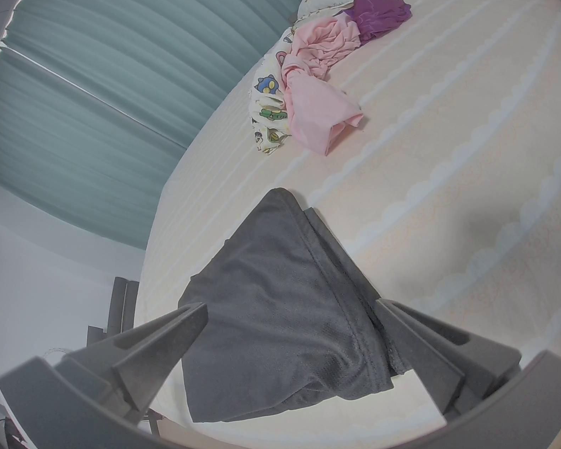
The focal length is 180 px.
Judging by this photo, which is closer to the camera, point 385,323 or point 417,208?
point 385,323

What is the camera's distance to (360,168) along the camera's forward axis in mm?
181

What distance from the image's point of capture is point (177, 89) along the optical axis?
3.580 ft

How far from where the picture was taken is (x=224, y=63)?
1052 mm

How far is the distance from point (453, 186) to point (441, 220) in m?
0.03

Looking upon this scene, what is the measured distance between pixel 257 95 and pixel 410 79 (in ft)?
0.76

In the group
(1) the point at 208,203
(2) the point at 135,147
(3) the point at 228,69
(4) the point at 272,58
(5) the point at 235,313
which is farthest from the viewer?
(2) the point at 135,147

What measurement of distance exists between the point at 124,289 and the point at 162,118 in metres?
1.93

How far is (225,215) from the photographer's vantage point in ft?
1.17

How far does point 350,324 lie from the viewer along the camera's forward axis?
0.12 m

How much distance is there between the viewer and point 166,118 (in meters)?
1.22

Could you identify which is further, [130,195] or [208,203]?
[130,195]

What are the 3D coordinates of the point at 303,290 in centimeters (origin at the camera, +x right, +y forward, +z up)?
(2.1, 16.5, -6.1)

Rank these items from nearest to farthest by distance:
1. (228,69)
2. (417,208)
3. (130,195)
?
(417,208) → (228,69) → (130,195)

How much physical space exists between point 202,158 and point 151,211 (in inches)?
65.07

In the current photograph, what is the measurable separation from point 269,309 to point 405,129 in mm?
234

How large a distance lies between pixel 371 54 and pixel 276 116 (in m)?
0.21

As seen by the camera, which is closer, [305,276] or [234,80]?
[305,276]

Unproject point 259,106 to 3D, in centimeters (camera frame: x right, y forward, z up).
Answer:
(-3.6, 27.3, 19.6)

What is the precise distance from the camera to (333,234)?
18.0 cm

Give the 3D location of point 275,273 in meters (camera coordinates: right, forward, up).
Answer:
(-0.005, 0.188, -0.051)

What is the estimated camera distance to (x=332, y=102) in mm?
188

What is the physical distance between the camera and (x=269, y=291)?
18.4 centimetres
